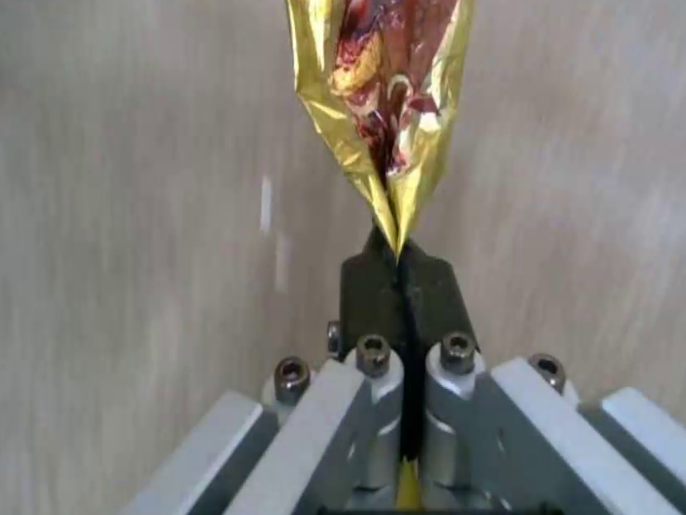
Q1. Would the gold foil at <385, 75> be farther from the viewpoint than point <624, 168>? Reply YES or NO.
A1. NO.

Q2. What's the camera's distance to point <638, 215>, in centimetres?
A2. The camera is 23.8 cm from point <638, 215>.

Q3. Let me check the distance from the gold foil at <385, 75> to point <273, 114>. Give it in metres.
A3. Roughly 0.140 m.

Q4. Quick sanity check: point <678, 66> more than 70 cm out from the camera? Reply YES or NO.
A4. NO.

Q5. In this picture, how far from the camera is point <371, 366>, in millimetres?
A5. I'd estimate 93 mm.

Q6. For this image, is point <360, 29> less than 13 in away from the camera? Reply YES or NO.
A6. YES.

